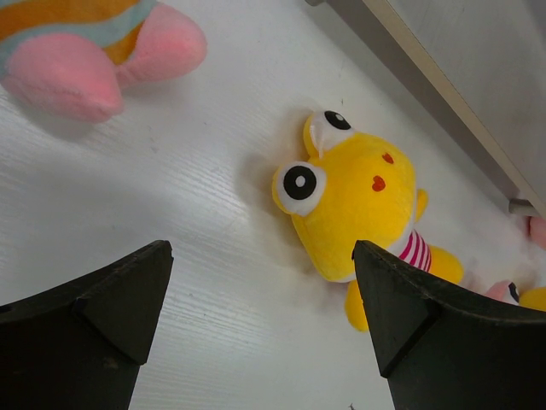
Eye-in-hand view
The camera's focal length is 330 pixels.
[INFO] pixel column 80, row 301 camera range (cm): 8.2
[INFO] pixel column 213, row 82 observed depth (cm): 23.2
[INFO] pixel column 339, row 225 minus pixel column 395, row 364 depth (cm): 12.8
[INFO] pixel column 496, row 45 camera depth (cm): 30.8
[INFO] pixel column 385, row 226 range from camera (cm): 23.1
